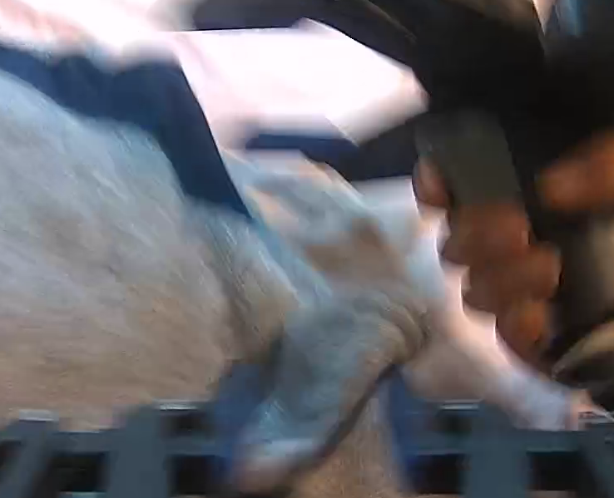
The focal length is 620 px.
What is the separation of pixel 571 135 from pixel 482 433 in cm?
16.7

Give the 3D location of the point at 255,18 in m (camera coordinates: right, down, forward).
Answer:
(-0.019, -0.085, 0.220)

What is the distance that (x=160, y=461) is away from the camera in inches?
3.23

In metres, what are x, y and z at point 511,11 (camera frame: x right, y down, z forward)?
(0.073, -0.085, 0.204)

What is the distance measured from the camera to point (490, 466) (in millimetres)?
82

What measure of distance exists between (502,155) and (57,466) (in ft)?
0.644

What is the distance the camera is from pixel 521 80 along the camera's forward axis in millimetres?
220

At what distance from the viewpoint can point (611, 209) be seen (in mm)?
213

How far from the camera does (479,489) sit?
76 mm

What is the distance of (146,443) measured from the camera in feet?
0.287

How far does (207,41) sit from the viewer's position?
0.401 meters

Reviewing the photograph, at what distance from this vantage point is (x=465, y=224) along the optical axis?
0.228 metres

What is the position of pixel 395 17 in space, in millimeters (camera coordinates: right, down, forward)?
(31, -82, 208)

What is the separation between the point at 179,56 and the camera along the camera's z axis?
0.368m

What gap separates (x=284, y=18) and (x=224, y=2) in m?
0.023

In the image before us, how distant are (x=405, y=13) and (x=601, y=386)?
16.2 centimetres

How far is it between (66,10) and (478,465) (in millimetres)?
372
